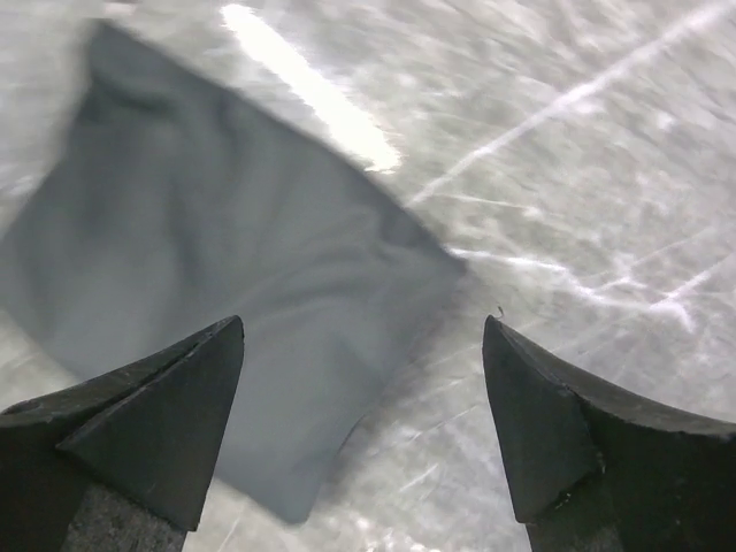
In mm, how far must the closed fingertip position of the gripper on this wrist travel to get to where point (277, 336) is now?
108

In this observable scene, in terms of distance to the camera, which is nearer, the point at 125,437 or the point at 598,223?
the point at 125,437

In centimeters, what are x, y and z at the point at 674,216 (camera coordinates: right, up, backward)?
(15.4, 3.0, -23.3)

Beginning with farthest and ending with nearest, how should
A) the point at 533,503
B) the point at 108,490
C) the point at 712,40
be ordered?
1. the point at 712,40
2. the point at 533,503
3. the point at 108,490

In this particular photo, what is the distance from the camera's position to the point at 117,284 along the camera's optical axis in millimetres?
260

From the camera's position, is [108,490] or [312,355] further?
[312,355]

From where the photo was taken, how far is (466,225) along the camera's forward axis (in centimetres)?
25.0

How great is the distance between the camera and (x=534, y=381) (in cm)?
10.0

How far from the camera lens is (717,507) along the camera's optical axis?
0.167ft

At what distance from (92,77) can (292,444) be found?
0.779ft

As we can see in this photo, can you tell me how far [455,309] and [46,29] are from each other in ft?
0.999

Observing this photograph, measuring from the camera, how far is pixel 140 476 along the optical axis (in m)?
0.087

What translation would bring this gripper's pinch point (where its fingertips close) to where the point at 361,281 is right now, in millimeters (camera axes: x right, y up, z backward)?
(-3, 15, -87)

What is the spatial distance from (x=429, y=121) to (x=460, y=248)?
72mm

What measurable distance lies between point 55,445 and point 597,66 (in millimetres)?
267

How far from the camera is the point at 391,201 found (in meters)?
0.244

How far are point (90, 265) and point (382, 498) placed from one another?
0.729ft

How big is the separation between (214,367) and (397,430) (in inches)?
6.58

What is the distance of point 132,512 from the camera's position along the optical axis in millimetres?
84

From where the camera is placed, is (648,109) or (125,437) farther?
(648,109)

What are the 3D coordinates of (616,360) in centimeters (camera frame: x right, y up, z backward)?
(13.0, -4.7, -24.4)

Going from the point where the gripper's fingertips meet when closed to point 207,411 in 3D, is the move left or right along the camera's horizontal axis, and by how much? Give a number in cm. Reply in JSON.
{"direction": "left", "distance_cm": 4.0}

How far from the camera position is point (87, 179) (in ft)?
0.854

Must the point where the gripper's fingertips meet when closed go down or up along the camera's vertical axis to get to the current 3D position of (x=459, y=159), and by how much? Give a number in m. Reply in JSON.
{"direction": "up", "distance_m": 0.081}

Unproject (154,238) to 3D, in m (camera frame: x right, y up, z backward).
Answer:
(-0.128, 0.020, -0.259)

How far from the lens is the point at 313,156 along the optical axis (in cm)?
25.3

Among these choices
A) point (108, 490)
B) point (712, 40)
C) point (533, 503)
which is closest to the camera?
point (108, 490)
